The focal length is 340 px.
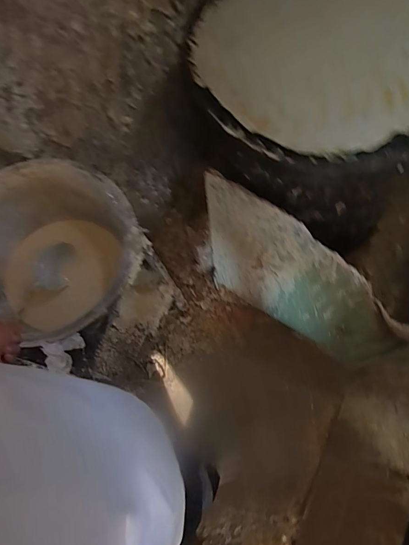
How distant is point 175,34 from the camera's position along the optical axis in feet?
3.759

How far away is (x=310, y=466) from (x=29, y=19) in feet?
4.393

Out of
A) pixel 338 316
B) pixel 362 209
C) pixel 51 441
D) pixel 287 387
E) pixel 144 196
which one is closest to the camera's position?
pixel 51 441

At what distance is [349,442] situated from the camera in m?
0.893

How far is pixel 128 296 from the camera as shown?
3.718ft

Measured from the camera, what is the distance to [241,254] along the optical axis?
3.499 feet

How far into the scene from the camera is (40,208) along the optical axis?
916mm

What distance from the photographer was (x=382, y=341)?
0.940m

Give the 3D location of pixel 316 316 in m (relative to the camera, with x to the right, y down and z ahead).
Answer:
(0.374, 0.155, 1.074)

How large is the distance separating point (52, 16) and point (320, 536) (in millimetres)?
1374

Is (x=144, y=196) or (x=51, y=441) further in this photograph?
(x=144, y=196)

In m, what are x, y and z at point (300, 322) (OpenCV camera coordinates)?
(0.348, 0.187, 1.170)

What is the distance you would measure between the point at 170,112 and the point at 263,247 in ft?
1.823

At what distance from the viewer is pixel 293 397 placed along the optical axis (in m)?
1.171

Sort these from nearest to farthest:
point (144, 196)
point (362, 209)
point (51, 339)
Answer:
1. point (51, 339)
2. point (362, 209)
3. point (144, 196)

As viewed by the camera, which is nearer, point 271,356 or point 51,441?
point 51,441

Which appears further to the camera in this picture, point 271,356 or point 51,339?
point 271,356

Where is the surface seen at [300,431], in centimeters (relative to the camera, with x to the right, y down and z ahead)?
(35.2, 58.3, 110.2)

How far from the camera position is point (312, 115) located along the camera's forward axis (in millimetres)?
790

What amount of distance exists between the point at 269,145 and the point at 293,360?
2.615 ft

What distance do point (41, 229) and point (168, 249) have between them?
1.673 feet

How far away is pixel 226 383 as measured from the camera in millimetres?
1261

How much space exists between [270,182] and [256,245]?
0.582ft
